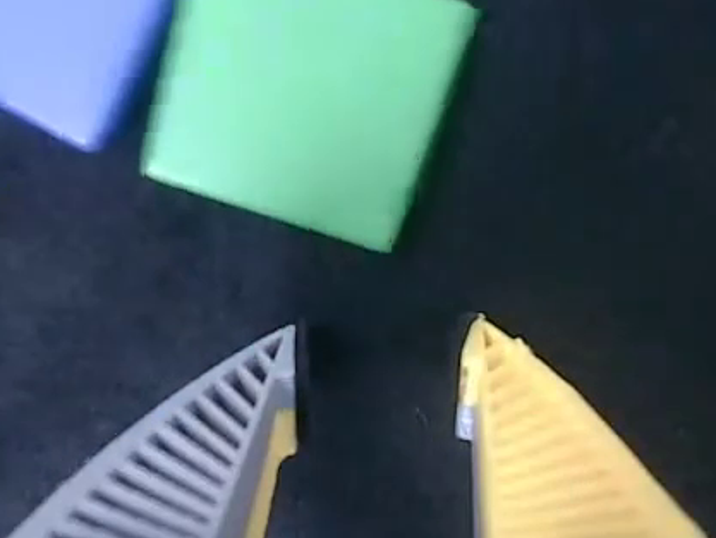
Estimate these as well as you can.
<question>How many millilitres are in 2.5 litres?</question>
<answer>There are 2500 millilitres in 2.5 litres.</answer>
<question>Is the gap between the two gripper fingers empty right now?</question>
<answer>Yes, nothing is held between the fingers.</answer>
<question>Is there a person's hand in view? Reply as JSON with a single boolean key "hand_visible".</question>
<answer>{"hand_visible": false}</answer>
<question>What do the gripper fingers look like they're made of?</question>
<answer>Plastic, possibly 3D printed</answer>
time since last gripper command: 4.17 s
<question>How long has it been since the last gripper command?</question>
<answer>It has been 4.17 s since the last gripper command.</answer>
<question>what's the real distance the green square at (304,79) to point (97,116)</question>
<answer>28 millimeters</answer>
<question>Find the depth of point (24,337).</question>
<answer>121 millimeters</answer>
